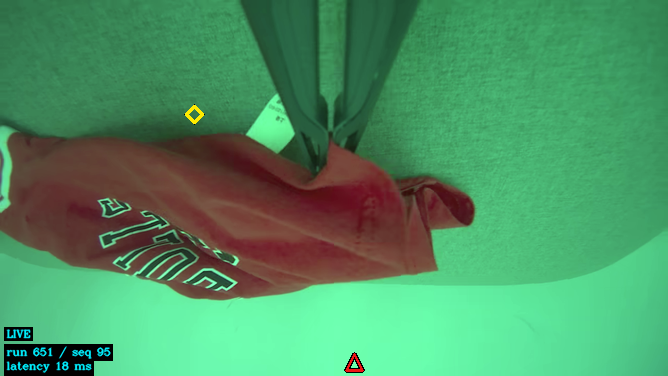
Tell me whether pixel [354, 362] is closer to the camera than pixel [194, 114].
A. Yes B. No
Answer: B
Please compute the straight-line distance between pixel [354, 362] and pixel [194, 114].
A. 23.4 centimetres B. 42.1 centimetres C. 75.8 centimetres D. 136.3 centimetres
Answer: B
